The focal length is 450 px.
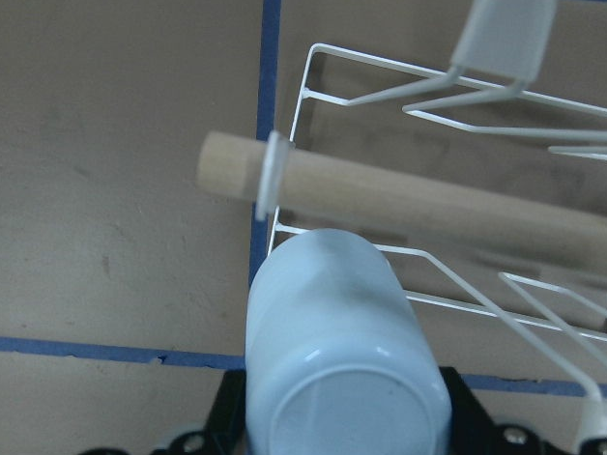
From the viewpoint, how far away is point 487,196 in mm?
100

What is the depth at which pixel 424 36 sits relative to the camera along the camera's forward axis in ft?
0.836

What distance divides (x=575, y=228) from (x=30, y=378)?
320 millimetres

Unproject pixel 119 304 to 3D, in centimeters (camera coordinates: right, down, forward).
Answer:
(-11.5, 4.8, 28.2)

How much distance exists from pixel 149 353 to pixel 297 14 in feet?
0.734

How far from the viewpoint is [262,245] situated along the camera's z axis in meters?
0.275

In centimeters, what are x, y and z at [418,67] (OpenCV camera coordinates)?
(6.5, -9.1, 25.4)

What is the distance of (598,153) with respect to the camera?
263 mm

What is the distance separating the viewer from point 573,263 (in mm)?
100

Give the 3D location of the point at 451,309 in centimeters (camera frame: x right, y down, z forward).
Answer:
(9.2, 5.1, 27.9)

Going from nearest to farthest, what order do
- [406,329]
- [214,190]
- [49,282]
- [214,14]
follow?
[214,190] < [406,329] < [214,14] < [49,282]

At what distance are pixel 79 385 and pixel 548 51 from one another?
35.1 cm

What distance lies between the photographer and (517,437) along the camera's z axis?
0.106 m

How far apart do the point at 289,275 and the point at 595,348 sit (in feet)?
0.764

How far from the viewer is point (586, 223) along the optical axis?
0.100 metres

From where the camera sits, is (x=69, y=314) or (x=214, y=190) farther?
(x=69, y=314)

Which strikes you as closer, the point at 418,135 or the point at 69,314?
the point at 418,135

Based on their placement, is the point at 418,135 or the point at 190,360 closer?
the point at 418,135

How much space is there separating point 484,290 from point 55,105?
280 millimetres

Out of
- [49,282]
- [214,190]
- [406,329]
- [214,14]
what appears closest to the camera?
[214,190]

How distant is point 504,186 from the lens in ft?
0.875

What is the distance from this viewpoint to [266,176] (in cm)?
9.4

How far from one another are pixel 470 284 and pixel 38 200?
0.268 meters
